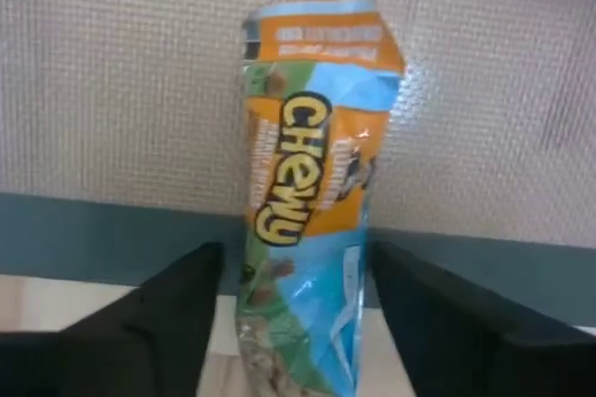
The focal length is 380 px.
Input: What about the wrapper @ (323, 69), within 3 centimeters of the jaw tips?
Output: no
